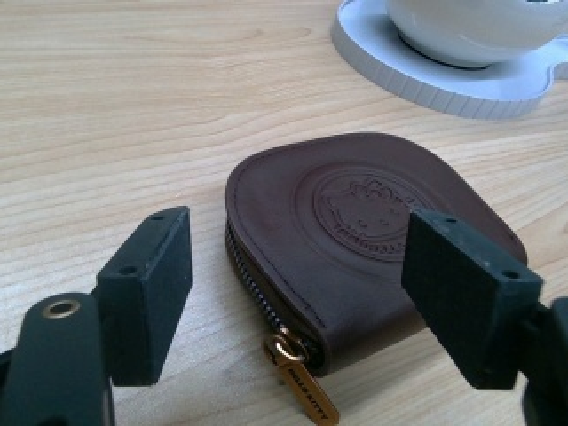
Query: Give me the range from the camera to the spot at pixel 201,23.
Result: 28 cm
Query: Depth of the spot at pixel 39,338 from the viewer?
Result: 6 cm
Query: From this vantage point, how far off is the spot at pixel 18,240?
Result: 14 cm
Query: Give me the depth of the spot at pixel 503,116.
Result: 27 cm
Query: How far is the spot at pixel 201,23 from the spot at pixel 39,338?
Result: 27 cm
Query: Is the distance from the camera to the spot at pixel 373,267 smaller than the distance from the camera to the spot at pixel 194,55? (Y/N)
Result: Y
